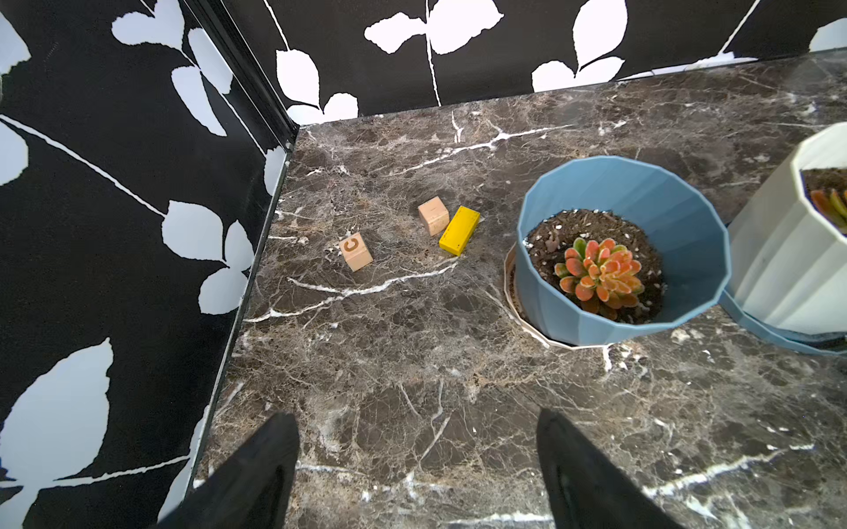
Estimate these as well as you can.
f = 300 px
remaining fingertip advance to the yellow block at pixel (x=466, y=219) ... 0.295 m
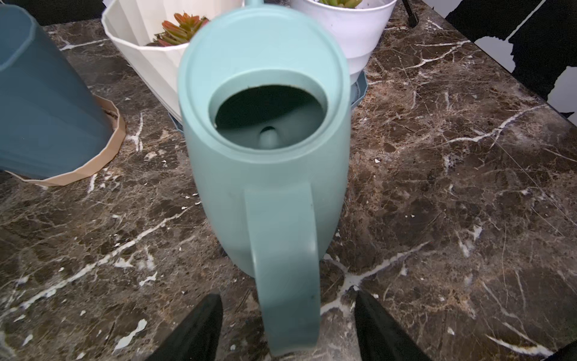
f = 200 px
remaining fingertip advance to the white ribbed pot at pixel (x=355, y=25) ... 0.206 m
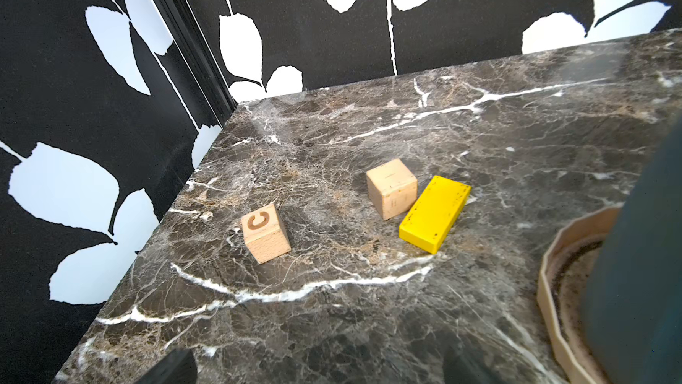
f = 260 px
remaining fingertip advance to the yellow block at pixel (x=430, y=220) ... 0.100 m
